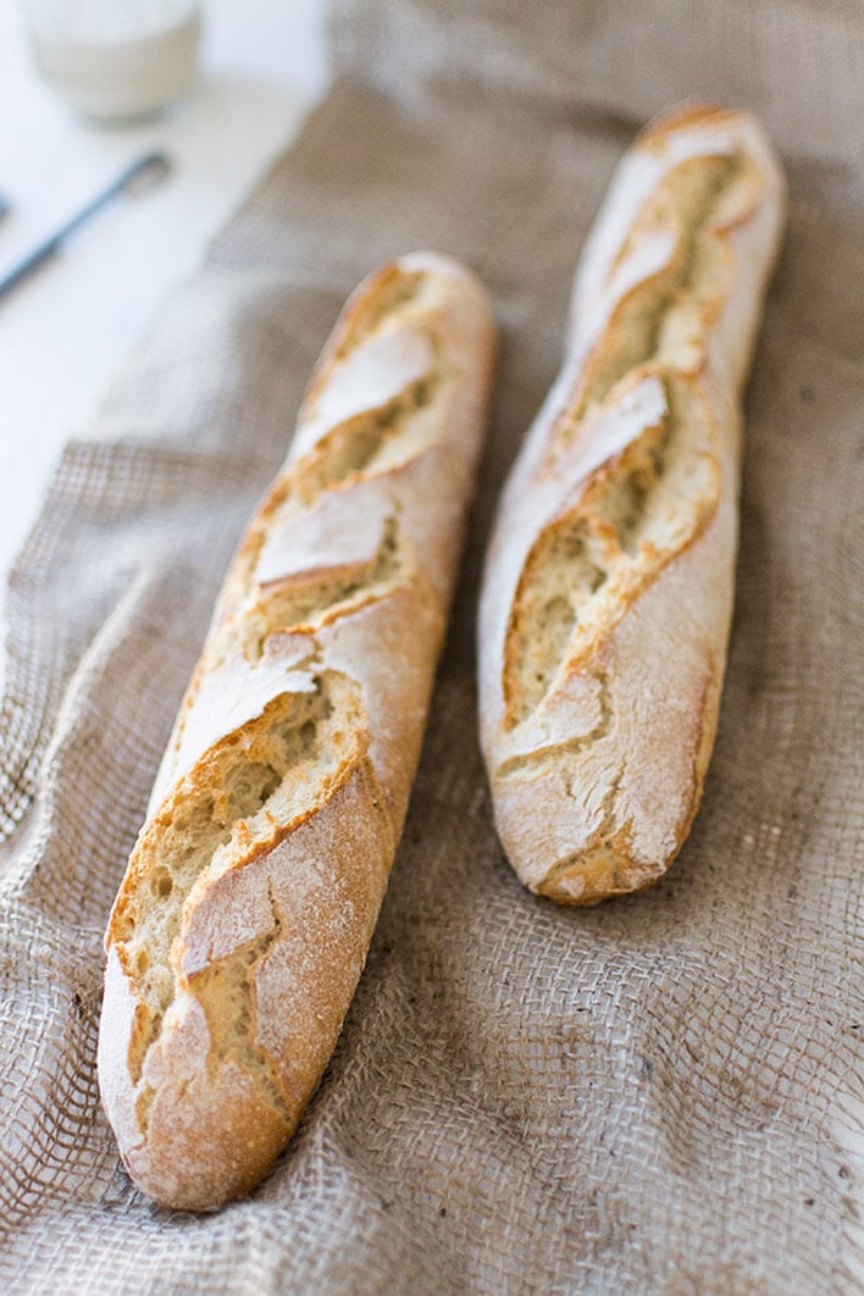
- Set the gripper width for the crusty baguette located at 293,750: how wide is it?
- roughly 6.8 centimeters
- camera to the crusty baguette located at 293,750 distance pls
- roughly 52.2 centimeters
